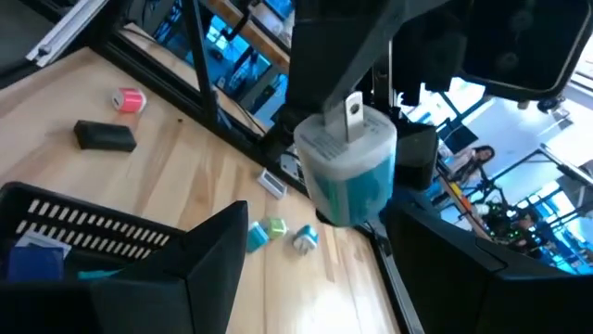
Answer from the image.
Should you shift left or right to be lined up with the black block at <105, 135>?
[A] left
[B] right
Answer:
[A]
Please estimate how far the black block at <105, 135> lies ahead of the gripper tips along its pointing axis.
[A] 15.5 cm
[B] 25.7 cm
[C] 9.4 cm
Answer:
[B]
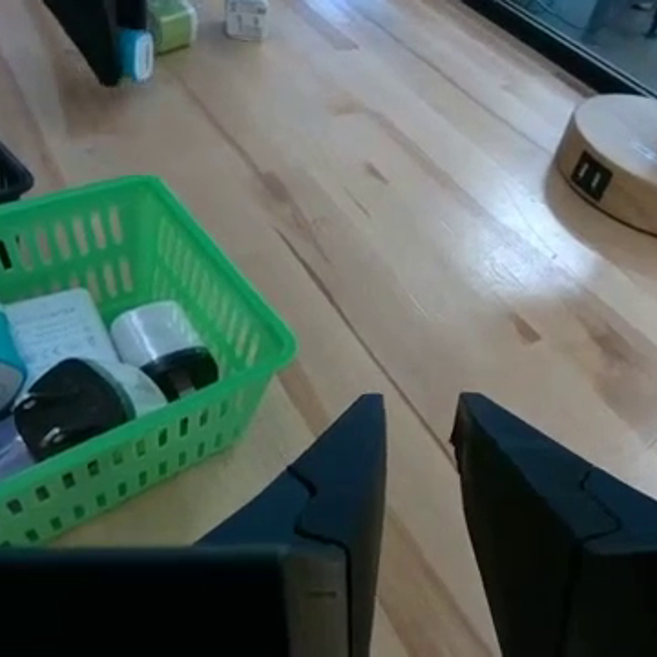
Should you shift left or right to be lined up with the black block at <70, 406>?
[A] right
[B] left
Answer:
[B]
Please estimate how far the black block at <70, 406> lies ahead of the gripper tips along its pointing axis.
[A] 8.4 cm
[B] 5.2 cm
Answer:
[B]
